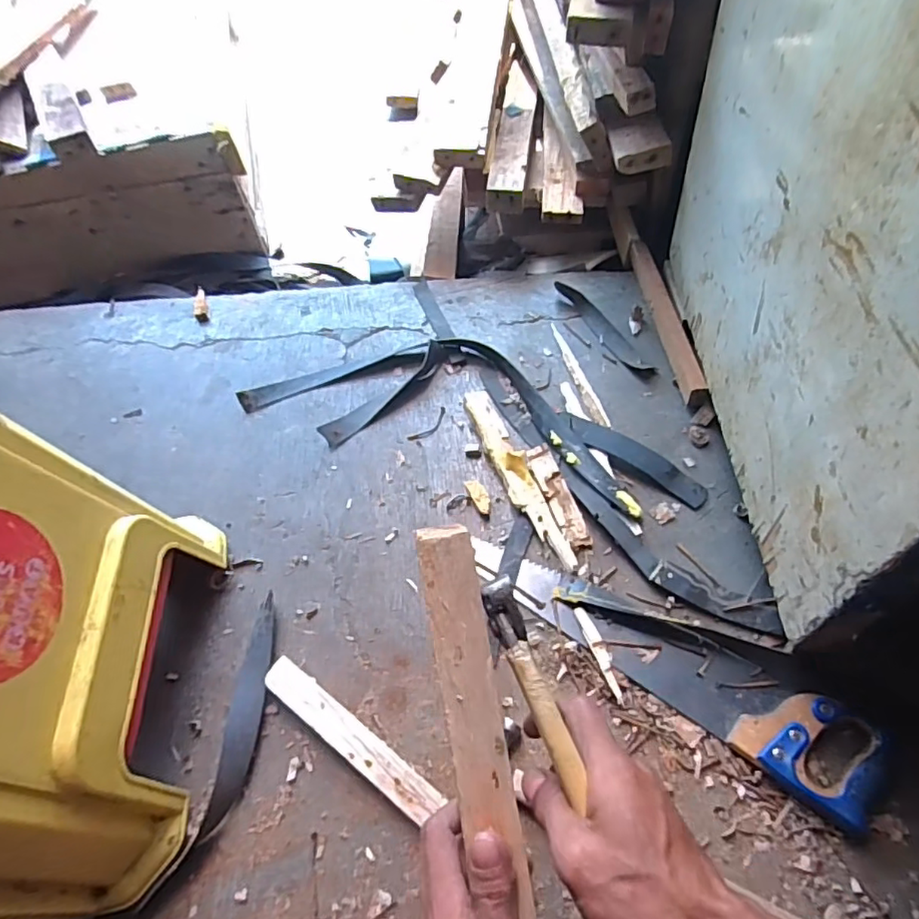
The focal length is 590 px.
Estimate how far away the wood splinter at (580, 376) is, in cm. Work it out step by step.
Edges: (555, 324), (601, 425)
Physical span ≈ 15.9 cm
Apparent span = √((601 - 555)² + (425 - 324)²) = 111 px
Distance = focal length · physical span / apparent span = 590 · 15.9 / 111 = 84.5 cm
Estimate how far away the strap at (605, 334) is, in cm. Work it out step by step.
Edges: (557, 281), (648, 377)
Physical span ≈ 19.8 cm
Apparent span = √((648 - 557)² + (377 - 281)²) = 132 px
Distance = focal length · physical span / apparent span = 590 · 19.8 / 132 = 88.5 cm
